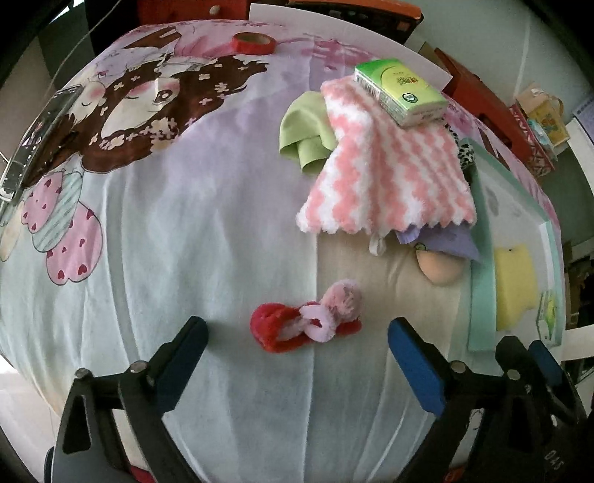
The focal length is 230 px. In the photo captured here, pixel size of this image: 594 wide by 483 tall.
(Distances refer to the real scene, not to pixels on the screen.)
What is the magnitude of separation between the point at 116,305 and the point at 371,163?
0.162 m

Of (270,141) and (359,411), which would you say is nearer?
(359,411)

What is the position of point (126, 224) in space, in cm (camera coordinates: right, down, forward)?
(-10.8, -2.0, 11.4)

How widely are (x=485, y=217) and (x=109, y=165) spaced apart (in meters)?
0.313

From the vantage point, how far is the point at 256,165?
141 millimetres

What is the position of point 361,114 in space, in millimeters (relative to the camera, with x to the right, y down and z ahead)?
(35, -76, 103)

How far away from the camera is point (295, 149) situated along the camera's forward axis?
0.481ft

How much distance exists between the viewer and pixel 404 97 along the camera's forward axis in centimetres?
11.1

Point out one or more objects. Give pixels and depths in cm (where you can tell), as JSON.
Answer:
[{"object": "sheet", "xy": [186, 230], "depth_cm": 12.1}, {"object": "bigger green tissue pack", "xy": [401, 91], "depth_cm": 11.2}, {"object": "phone", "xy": [41, 134]}]

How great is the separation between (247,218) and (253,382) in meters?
0.092

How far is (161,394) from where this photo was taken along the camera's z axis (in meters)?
0.057

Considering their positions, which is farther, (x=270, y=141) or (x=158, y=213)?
(x=270, y=141)

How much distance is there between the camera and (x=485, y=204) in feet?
0.491

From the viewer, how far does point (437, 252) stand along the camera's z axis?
134 mm

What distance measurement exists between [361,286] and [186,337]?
10.0 centimetres

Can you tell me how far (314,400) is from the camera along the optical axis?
10.9cm

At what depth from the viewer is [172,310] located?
4.28 inches
